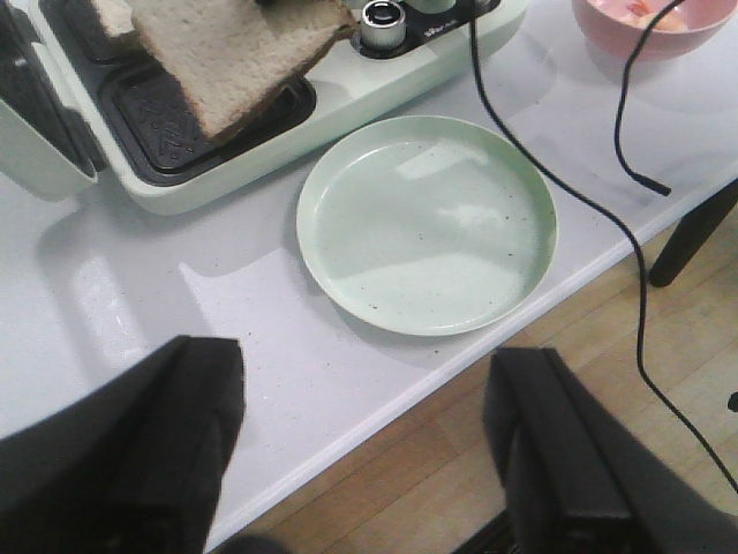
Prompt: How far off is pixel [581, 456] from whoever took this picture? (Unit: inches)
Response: ~3.2 in

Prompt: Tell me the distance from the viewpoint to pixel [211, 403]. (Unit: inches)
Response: ~3.6 in

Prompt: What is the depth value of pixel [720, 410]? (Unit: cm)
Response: ~111.2 cm

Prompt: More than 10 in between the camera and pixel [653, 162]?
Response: Yes

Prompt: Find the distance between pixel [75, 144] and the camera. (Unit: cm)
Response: ~35.0 cm

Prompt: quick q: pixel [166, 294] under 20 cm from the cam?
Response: No

